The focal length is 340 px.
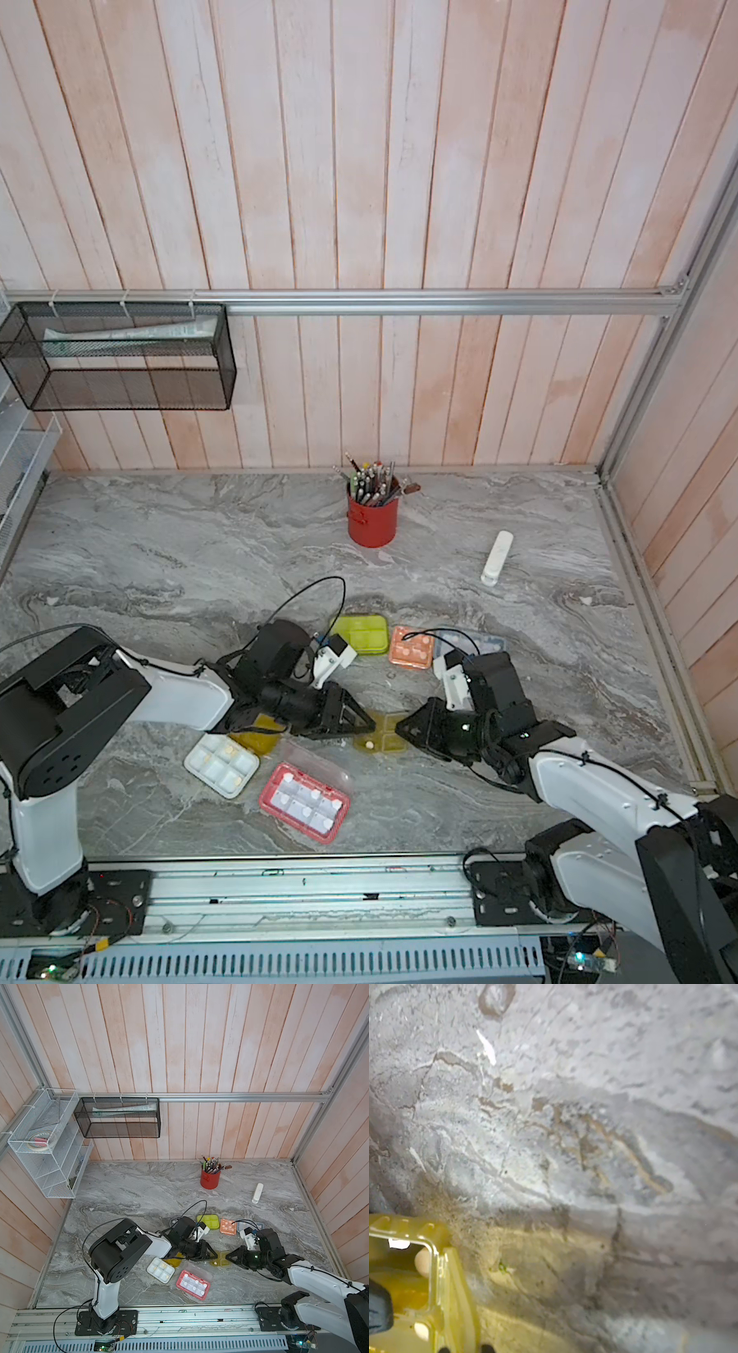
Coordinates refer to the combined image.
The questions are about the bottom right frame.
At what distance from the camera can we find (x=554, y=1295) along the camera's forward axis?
0.344 feet

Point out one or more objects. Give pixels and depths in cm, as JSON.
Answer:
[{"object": "yellow pillbox", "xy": [403, 1290], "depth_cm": 11.9}]

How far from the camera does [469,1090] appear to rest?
0.374ft

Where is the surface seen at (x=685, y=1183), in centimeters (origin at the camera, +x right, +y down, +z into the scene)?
(2.7, 0.3, 8.3)

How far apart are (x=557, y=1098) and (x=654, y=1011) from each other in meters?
0.029

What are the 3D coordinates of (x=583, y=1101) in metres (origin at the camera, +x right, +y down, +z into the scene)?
(0.006, -0.016, 0.093)

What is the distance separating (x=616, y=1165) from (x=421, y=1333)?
3.57 inches

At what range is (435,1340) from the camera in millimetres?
115

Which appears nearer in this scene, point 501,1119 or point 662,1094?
point 662,1094

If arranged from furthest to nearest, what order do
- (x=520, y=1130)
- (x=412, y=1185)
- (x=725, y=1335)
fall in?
(x=412, y=1185) → (x=520, y=1130) → (x=725, y=1335)

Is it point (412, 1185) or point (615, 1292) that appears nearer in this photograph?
point (615, 1292)

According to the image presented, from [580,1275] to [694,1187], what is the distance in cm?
3.7

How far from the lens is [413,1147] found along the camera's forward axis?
0.136 m

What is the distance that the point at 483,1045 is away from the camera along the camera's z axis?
4.26 inches

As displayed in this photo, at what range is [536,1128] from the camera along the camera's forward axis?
10.1 centimetres

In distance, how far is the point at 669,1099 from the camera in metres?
0.082

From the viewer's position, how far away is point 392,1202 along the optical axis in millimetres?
151

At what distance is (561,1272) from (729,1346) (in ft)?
0.132
